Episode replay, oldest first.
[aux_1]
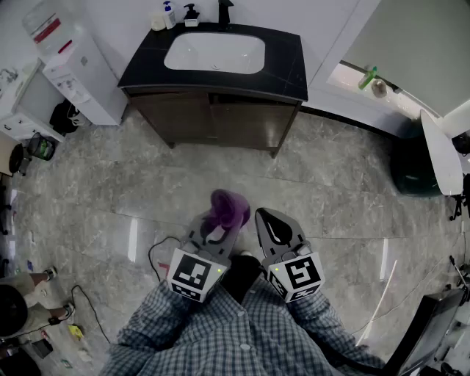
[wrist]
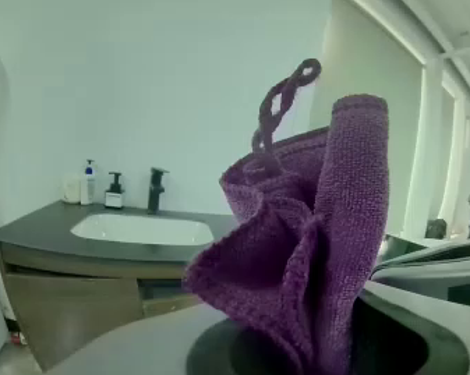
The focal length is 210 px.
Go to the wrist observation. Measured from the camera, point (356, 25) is 124.7 cm away.
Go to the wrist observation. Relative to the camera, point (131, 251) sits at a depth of 56.2 cm.
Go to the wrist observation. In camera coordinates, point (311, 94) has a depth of 111.0 cm.
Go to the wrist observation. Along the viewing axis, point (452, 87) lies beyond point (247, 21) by 68.7 cm.
